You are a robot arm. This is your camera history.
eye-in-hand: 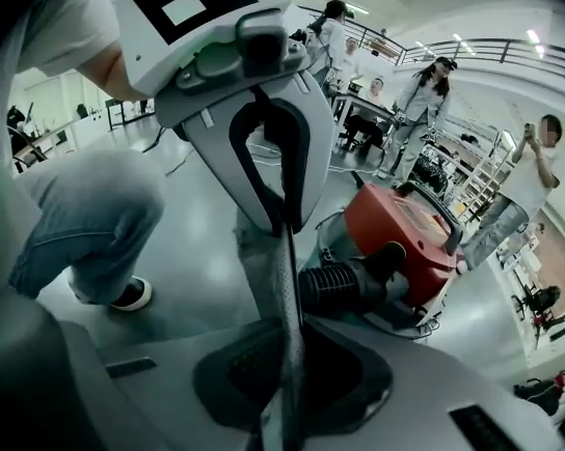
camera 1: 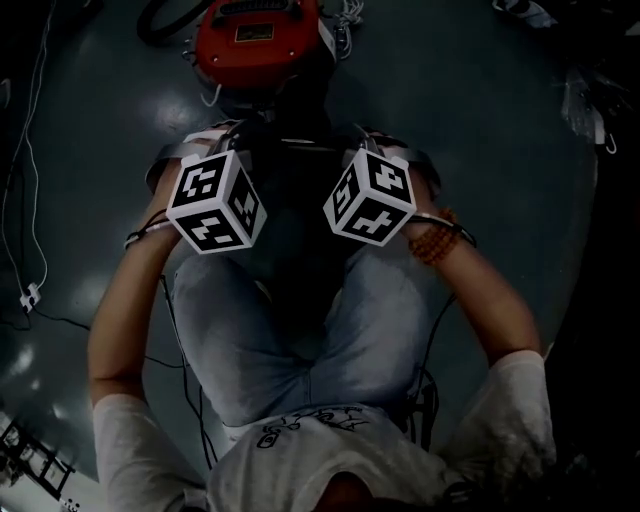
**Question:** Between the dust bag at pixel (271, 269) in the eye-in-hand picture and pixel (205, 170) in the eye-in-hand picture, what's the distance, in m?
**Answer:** 1.075 m

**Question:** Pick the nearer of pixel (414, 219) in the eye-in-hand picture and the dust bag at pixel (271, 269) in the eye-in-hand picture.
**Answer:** The dust bag at pixel (271, 269) in the eye-in-hand picture

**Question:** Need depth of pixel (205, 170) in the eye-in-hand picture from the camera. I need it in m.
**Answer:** 0.986 m

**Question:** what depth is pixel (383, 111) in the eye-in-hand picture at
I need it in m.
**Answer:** 1.582 m

